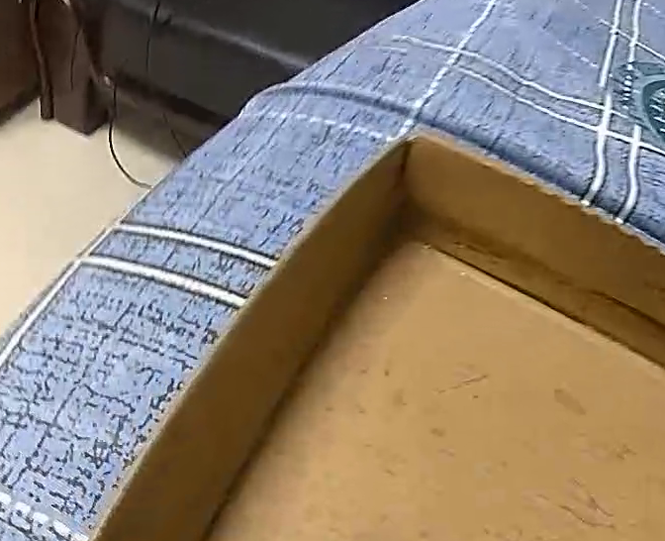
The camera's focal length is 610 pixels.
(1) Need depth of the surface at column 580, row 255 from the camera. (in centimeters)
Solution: 16.9 cm
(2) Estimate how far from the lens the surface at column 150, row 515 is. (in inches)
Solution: 4.1 in
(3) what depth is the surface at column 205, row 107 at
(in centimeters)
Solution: 104.9 cm
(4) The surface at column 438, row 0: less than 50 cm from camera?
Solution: yes
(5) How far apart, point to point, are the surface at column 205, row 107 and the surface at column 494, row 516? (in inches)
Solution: 40.0 in
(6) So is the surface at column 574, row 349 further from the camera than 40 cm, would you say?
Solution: no
